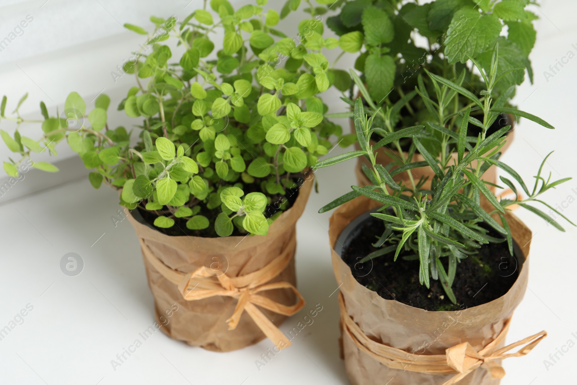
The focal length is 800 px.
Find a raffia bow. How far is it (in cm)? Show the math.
Position in the image: (238, 290)
Edge pixels: (145, 256), (302, 306)
Size in the image = √((302 − 145)² + (306 − 256)²) = 165 px
True size ≈ 10.2 cm
Depth = focal length × true size / size in the image = 800 × 10.2 / 165 = 49.5 cm
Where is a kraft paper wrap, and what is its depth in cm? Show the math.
Position in the image: (238, 260)
Edge pixels: (155, 312), (313, 182)
Size in the image = √((313 − 155)² + (312 − 182)²) = 205 px
True size ≈ 12.8 cm
Depth = focal length × true size / size in the image = 800 × 12.8 / 205 = 50.0 cm
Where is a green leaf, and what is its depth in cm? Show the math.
Position in the image: (385, 198)
Edge pixels: (351, 187), (417, 208)
Size in the image = √((417 − 351)² + (208 − 187)²) = 69 px
True size ≈ 3.7 cm
Depth = focal length × true size / size in the image = 800 × 3.7 / 69 = 42.9 cm
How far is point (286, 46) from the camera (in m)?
0.467
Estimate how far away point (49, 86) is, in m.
0.574
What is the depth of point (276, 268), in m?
0.510
